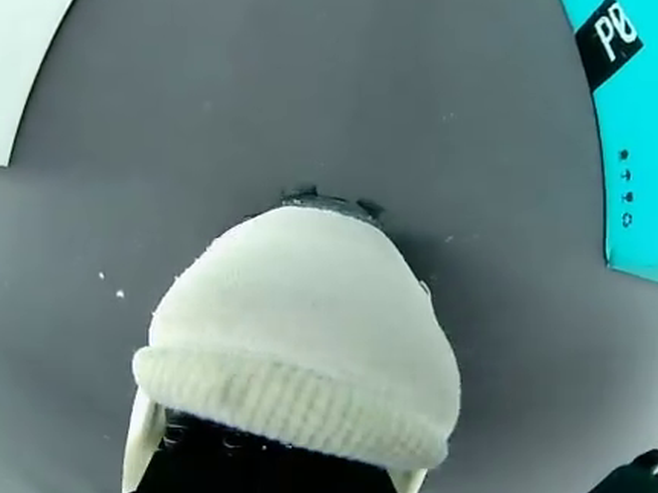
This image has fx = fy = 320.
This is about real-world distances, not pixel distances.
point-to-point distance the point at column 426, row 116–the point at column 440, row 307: 95 millimeters
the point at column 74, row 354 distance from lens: 131 millimeters
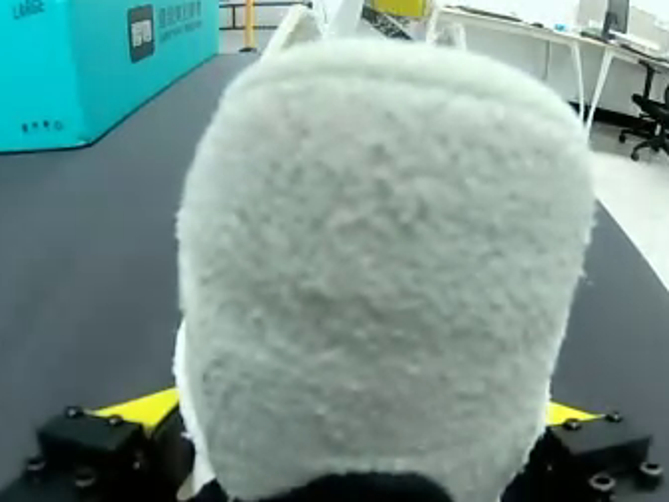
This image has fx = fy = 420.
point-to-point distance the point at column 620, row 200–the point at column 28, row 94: 2434 millimeters
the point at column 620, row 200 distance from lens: 1888 millimeters
